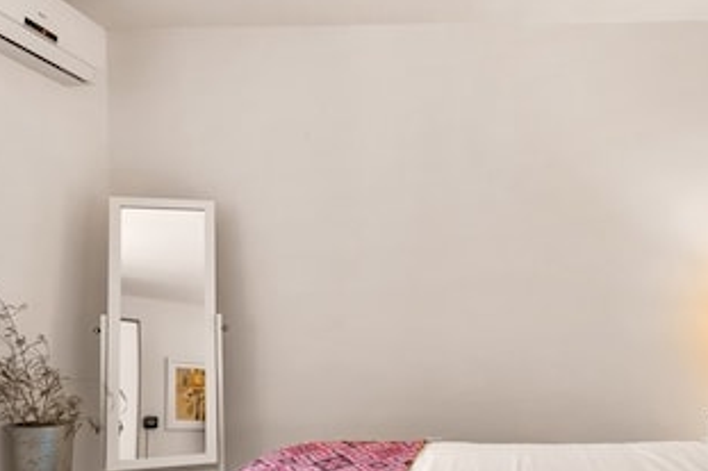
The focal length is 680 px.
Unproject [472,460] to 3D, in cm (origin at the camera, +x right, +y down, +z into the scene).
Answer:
(39, 74, 214)

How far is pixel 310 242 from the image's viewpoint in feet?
12.3

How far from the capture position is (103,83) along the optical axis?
4.04m

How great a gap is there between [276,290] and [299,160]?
27.4 inches

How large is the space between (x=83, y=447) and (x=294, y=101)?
2.07 metres

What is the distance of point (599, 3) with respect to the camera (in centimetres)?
330

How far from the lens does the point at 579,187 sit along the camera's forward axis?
345 cm

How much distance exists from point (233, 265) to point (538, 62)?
1924 millimetres

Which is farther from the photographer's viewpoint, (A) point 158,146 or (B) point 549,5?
(A) point 158,146

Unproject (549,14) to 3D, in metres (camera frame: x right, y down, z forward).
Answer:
(1.00, -1.10, 3.46)

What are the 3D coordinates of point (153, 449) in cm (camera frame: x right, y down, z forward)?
(-96, 107, 350)

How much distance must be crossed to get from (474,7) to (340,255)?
1419 millimetres

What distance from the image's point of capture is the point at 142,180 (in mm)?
3985

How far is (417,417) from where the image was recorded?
3.51m

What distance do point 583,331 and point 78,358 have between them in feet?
8.52

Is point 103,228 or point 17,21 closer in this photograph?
point 17,21

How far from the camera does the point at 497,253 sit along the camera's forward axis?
3514 millimetres

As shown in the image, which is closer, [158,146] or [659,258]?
[659,258]

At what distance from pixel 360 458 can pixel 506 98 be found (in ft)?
6.95

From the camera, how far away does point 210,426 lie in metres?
3.50

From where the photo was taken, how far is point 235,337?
3781 mm
